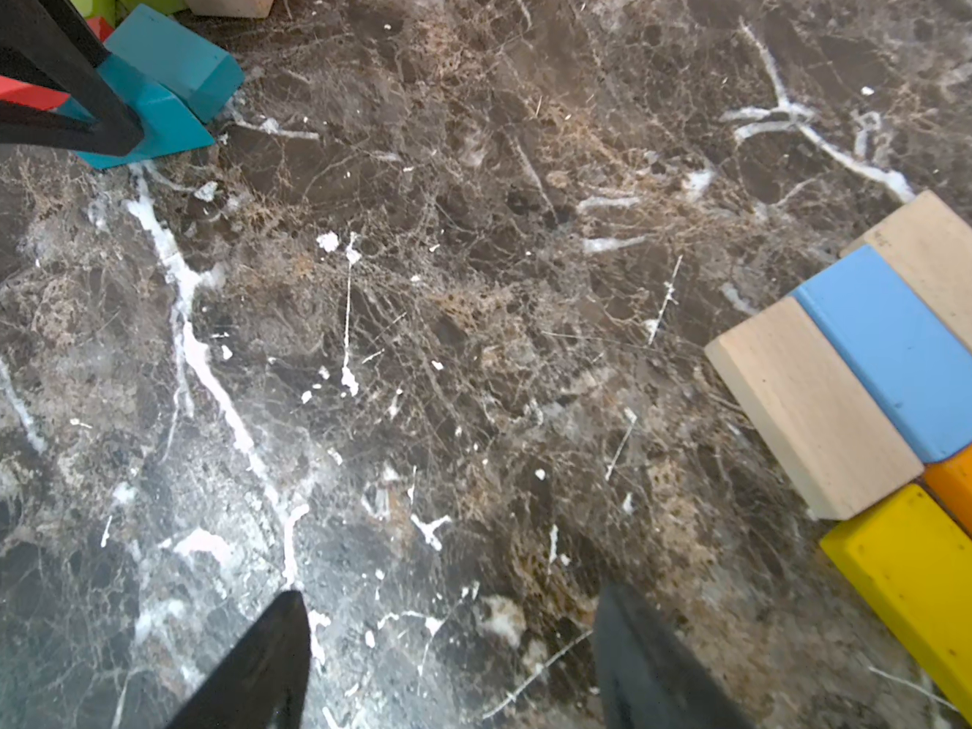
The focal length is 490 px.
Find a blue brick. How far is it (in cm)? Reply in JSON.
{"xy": [937, 394], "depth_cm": 14.8}
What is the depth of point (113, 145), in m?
0.201
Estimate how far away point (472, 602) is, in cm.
16.0
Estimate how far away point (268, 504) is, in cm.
17.7
